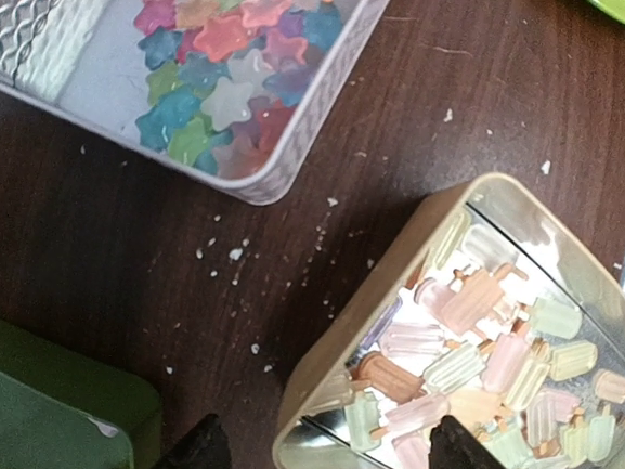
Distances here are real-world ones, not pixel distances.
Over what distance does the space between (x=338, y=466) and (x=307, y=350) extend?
5.0cm

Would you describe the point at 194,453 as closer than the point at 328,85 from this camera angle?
Yes

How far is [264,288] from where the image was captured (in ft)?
0.48

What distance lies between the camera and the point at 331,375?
0.10 m

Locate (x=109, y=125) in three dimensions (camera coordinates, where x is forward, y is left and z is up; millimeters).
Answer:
(141, 90, 49)

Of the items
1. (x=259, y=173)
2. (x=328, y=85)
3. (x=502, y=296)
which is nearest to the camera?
(x=259, y=173)

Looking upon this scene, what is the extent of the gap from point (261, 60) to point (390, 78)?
0.181 ft

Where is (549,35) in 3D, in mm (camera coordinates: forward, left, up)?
(143, -122, 106)

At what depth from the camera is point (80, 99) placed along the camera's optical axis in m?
0.14

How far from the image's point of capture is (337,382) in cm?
13.9

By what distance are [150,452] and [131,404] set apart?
22 mm

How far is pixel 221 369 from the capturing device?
0.480 feet

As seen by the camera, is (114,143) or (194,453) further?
(114,143)

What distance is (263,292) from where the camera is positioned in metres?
0.15

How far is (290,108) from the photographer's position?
12.7 centimetres

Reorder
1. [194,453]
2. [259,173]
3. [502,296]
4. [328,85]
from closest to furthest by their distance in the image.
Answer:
[194,453] < [259,173] < [328,85] < [502,296]

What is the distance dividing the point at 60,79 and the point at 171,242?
10.5cm

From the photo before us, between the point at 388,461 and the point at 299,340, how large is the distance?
0.233 ft

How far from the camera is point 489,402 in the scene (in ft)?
0.46

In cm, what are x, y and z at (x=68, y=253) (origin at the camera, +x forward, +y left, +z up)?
(14.7, 11.6, -0.8)

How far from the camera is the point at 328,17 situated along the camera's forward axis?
130 millimetres

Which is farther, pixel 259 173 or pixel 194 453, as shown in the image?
pixel 259 173

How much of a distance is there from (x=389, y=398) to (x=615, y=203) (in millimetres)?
151
